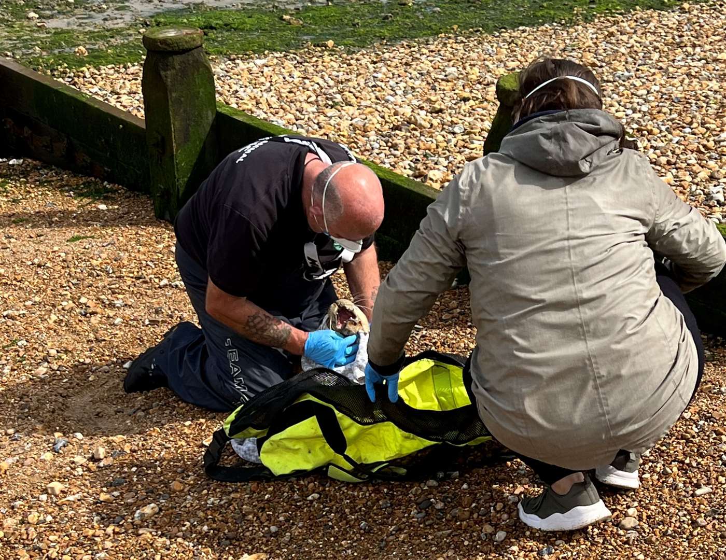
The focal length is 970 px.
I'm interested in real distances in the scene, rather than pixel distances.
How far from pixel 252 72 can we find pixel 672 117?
3.25 meters

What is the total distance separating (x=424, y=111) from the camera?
6723 millimetres

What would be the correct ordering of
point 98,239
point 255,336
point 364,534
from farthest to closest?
point 98,239, point 255,336, point 364,534

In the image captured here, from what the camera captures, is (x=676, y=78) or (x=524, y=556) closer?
(x=524, y=556)

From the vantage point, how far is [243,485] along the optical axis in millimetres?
3520

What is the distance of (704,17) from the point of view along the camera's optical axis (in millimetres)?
8633

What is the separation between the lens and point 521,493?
3.29 metres

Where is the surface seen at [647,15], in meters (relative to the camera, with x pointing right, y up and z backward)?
(2.59, 2.41, -8.87)

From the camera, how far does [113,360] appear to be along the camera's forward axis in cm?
447

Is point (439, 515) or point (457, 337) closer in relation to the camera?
point (439, 515)

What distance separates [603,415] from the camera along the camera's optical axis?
267cm

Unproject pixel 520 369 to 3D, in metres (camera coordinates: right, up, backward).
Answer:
(0.43, -0.25, -2.68)

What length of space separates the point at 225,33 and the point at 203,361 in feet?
17.6

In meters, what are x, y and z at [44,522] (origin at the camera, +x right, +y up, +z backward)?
(-1.10, -0.84, -3.38)

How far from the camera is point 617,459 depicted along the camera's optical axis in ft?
10.1

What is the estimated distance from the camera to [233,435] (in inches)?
137

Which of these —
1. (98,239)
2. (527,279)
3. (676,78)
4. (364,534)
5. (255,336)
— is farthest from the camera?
(676,78)

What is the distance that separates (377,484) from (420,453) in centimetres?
20

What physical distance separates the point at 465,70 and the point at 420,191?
10.2 ft

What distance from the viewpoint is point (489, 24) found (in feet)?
29.0

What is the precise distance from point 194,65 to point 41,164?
203 centimetres

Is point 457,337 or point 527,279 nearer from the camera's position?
point 527,279

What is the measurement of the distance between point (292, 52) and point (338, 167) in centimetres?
508
